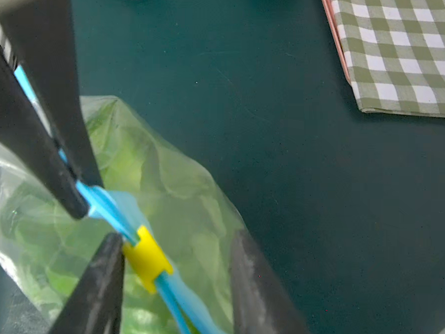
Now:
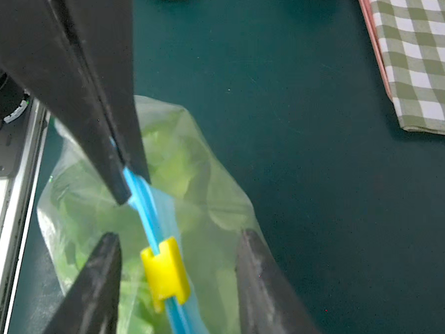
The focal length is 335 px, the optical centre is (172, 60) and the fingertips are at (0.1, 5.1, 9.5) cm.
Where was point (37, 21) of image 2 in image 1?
out of view
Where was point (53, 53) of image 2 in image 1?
out of view
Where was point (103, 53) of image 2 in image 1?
[45, 70]
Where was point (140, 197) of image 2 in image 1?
[101, 203]
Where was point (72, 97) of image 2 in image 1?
[14, 119]
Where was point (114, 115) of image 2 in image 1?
[61, 131]
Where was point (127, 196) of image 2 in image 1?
[86, 208]
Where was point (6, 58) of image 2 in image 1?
out of view
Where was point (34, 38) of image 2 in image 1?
out of view
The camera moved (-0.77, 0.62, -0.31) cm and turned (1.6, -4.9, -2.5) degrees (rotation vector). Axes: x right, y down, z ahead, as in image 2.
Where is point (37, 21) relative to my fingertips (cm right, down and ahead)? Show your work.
Match in image 1: out of view, so can't triangulate
Estimated depth ≈ 7.8 cm
Right of the camera = (x − centre x) × depth / focal length = (37 − 172) × 7.8 / 335 = -3.1 cm
Down from the camera = (y − centre y) × depth / focal length = (21 − 60) × 7.8 / 335 = -0.9 cm
Offset = (right, down, depth) − fingertips = (-3.1, -0.9, 7.8) − (0.1, 5.1, 9.5) = (-3.2, -6.0, -1.7) cm
Between the fingers? no
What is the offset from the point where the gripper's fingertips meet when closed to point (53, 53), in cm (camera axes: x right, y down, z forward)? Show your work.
Match in image 1: out of view, so can't triangulate
Estimated depth ≈ 8.2 cm
Right of the camera = (x − centre x) × depth / focal length = (53 − 172) × 8.2 / 335 = -2.9 cm
Down from the camera = (y − centre y) × depth / focal length = (53 − 60) × 8.2 / 335 = -0.2 cm
Offset = (right, down, depth) − fingertips = (-2.9, -0.2, 8.2) − (0.1, 5.1, 9.5) = (-3.0, -5.3, -1.3) cm
Between the fingers? no
